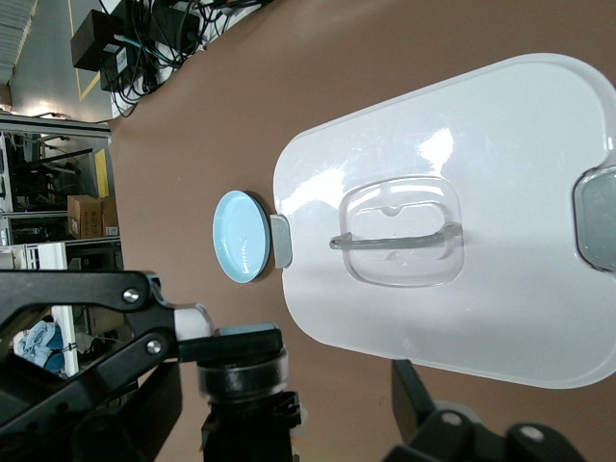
### I need the approach-axis distance from the fingertips to the glossy white lid located at column 452, row 221. In inches, please. Round it. Say it as you would aloud.
six inches

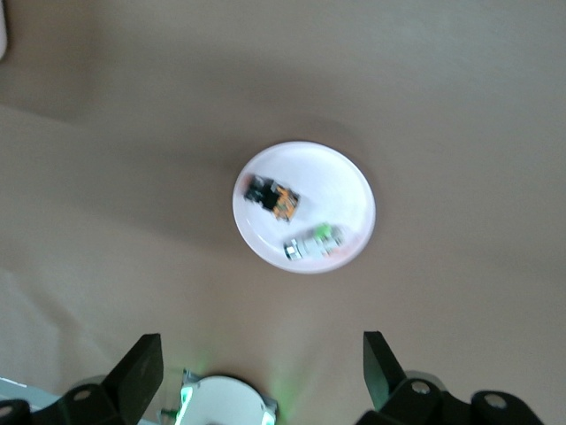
### I need the approach-axis distance from the fingertips to the switch. In inches, please. Round it. Say it as you would aloud.
eleven inches

